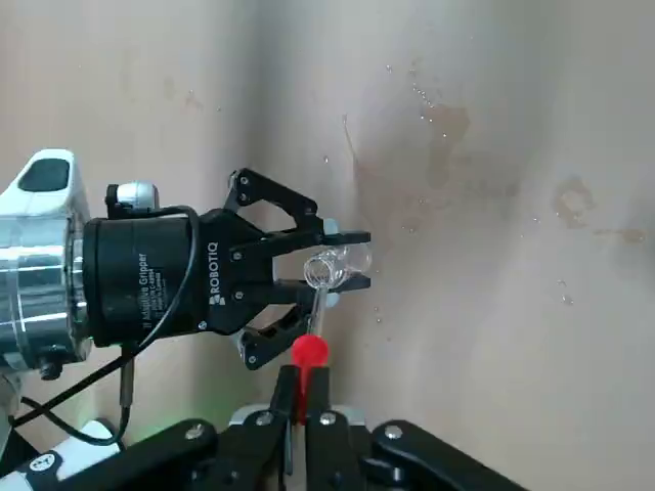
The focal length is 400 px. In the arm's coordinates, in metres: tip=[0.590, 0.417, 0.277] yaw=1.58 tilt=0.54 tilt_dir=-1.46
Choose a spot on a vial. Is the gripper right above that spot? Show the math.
Vial: at (322, 271)
Going straight down, the gripper lands at: (464, 260)
Offset right in the image ≈ -0.054 m
Offset up in the image ≈ 0.020 m, after correcting for the viewing angle (in raw pixels, the point is below the landing spot)
Image right, in the arm's axes = (cos(yaw), sin(yaw)) = (cos(1.58), sin(1.58)) = (-0.009, 1.000)
Image up, in the arm's axes = (-sin(yaw), cos(yaw)) = (-1.000, -0.009)
Move = offset right × image right + offset up × image up = -0.054 × (-0.009, 1.000) + 0.020 × (-1.000, -0.009) = (-0.020, -0.054) m
Target = tip + move = (0.590, 0.417) + (-0.020, -0.054) = (0.570, 0.363) m
Distance to move = √((-0.020)² + (-0.054)²) = 0.058 m
Lined up (within 0.02 m)? 0.058 ≥ 0.02, so no
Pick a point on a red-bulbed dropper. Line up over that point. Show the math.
Red-bulbed dropper: at (310, 349)
Going straight down, the gripper lands at: (464, 260)
Offset right in the image ≈ -0.007 m
Offset up in the image ≈ 0.009 m, after correcting for the viewing angle (in raw pixels, the point is below the landing spot)
Image right, in the arm's axes = (cos(yaw), sin(yaw)) = (cos(1.58), sin(1.58)) = (-0.009, 1.000)
Image up, in the arm's axes = (-sin(yaw), cos(yaw)) = (-1.000, -0.009)
Move = offset right × image right + offset up × image up = -0.007 × (-0.009, 1.000) + 0.009 × (-1.000, -0.009) = (-0.009, -0.007) m
Target = tip + move = (0.590, 0.417) + (-0.009, -0.007) = (0.581, 0.410) m
Distance to move = √((-0.009)² + (-0.007)²) = 0.011 m
Lined up before the move (within 0.02 m)? 0.011 < 0.02, so yes
